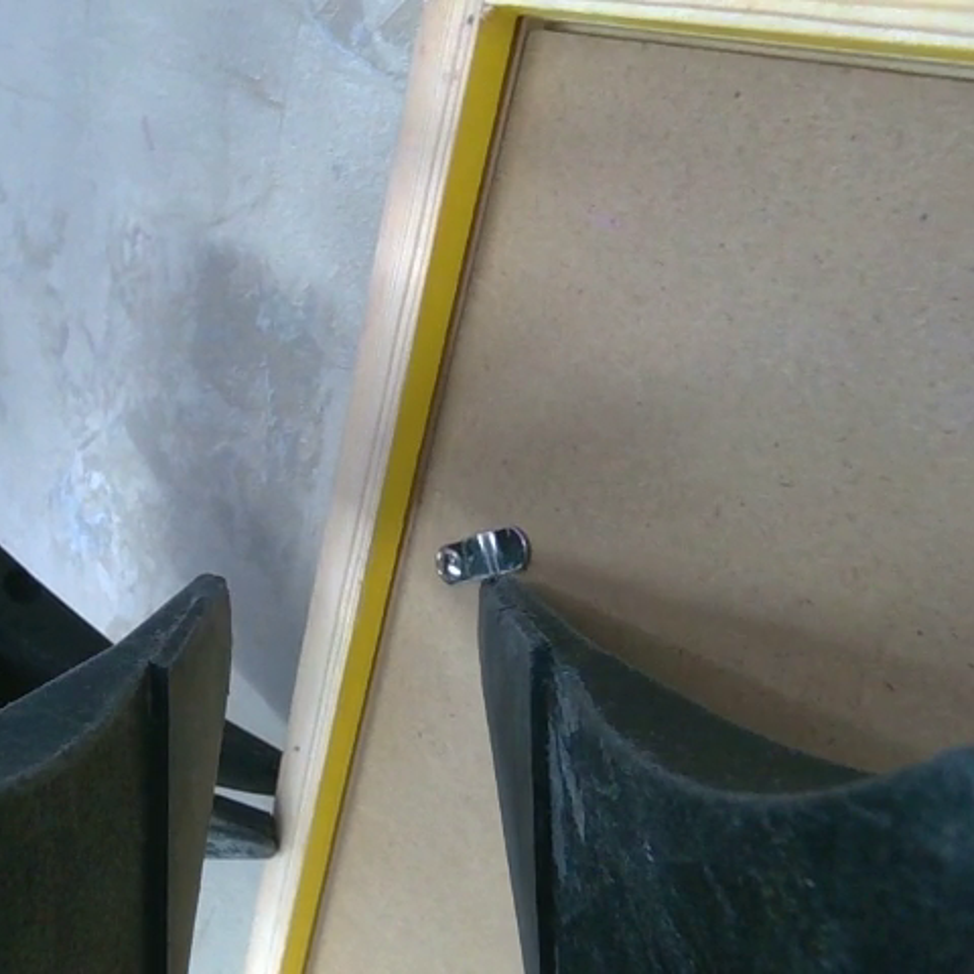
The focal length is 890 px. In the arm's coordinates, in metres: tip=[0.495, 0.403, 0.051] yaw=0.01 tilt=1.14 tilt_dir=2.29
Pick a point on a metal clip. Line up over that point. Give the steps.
Metal clip: at (490, 557)
Spot straight below the gripper: (460, 574)
Offset right in the picture ≈ 0.009 m
Offset up in the picture ≈ 0.005 m
Picture right, in the arm's axes = (cos(yaw), sin(yaw)) = (cos(0.01), sin(0.01)) = (1.000, 0.010)
Picture up, in the arm's axes = (-sin(yaw), cos(yaw)) = (-0.010, 1.000)
Move = offset right * picture right + offset up * picture up = 0.009 * (1.000, 0.010) + 0.005 * (-0.010, 1.000) = (0.009, 0.005) m
Goal = tip + move = (0.495, 0.403) + (0.009, 0.005) = (0.504, 0.408) m
Distance to move = sqrt(0.009^2 + 0.005^2) = 0.010 m
Lined up already (within 0.02 m)? 0.010 < 0.02, so yes
